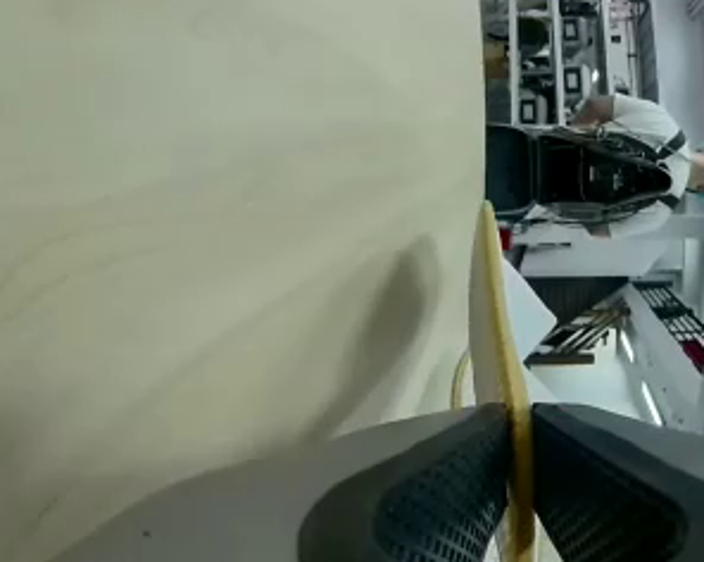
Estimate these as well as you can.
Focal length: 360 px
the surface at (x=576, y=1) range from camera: 215.0 centimeters
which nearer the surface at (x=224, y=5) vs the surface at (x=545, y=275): the surface at (x=224, y=5)
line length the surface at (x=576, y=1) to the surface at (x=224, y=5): 358.6 centimeters
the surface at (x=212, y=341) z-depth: 18.0 centimeters
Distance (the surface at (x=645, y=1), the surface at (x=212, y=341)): 381.6 centimeters
